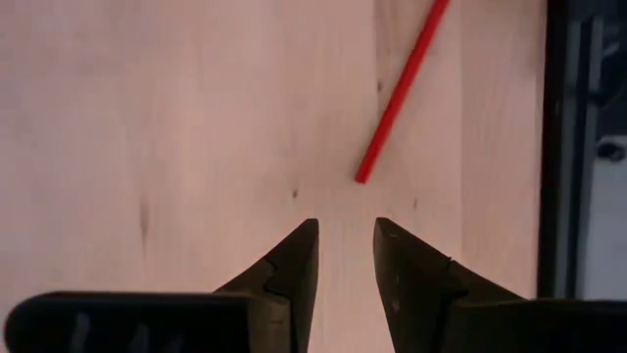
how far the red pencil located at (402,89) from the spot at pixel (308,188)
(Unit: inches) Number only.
3.0
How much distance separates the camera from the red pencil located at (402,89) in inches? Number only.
6.8
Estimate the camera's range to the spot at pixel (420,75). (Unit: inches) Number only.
6.8
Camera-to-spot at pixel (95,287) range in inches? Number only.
7.6
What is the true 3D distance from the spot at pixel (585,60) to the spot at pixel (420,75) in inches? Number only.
3.5
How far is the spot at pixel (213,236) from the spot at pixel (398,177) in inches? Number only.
4.5
